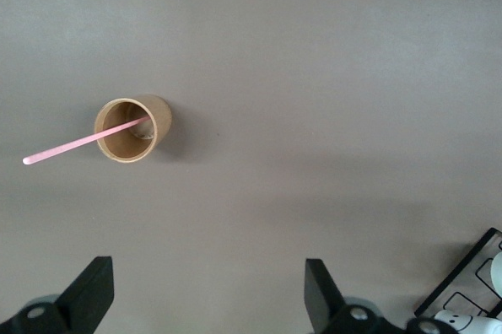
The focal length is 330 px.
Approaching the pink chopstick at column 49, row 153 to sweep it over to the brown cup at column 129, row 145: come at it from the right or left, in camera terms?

left

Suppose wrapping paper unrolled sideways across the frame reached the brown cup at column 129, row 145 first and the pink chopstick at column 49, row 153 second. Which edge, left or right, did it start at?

right

